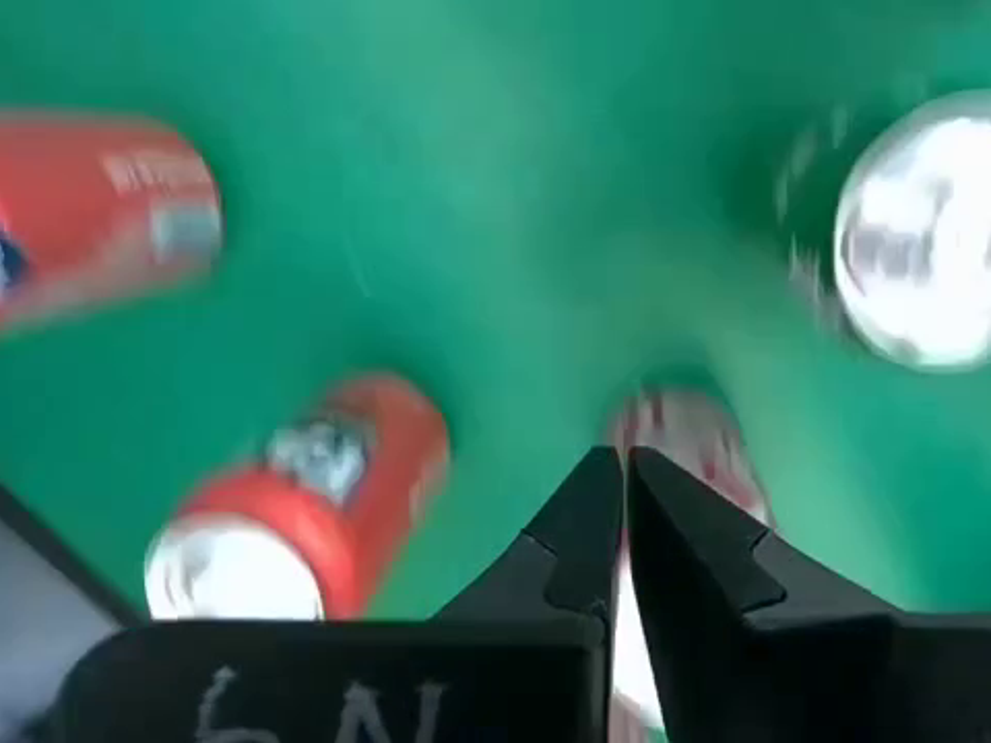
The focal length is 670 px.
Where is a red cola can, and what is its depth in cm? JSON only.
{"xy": [67, 203], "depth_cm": 20.0}
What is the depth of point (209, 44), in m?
0.266
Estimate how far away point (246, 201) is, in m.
0.283
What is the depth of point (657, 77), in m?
0.251
